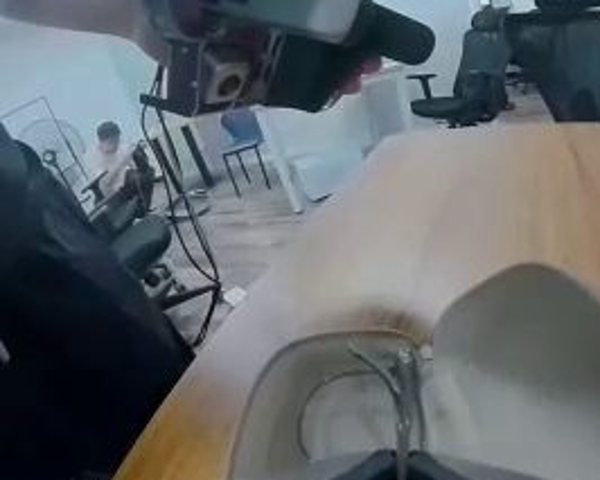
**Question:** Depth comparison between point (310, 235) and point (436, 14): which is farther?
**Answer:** point (436, 14)

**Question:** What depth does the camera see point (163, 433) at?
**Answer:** 7.6 in

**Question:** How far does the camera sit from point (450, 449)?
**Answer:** 4.6 in

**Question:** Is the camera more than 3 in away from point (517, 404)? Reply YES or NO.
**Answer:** YES

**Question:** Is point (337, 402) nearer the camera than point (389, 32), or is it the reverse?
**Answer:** point (337, 402)

